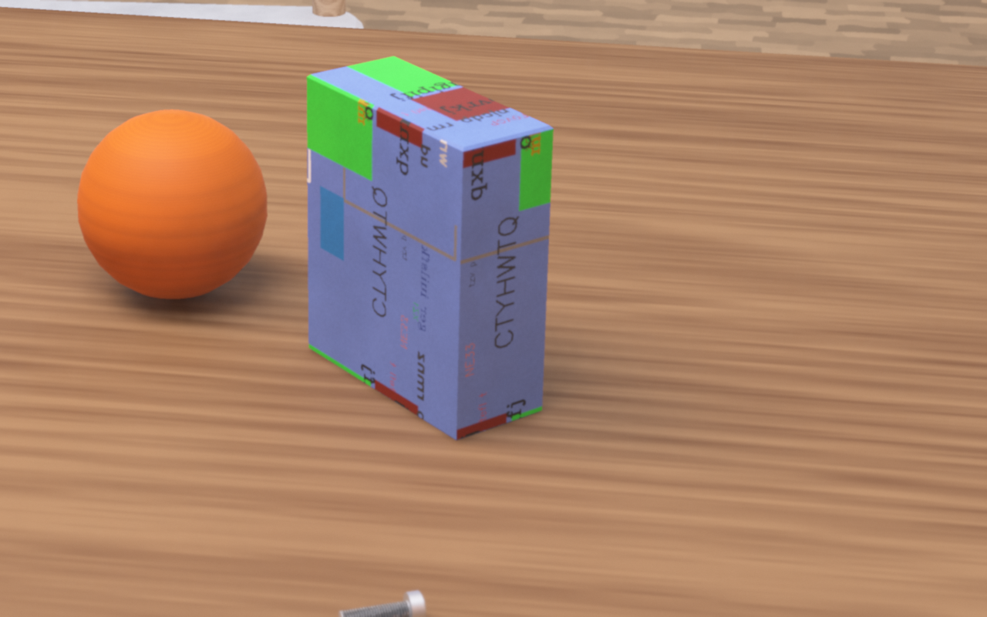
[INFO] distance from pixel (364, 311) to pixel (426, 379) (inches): 1.2
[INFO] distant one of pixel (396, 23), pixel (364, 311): pixel (396, 23)
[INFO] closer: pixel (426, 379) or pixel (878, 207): pixel (426, 379)
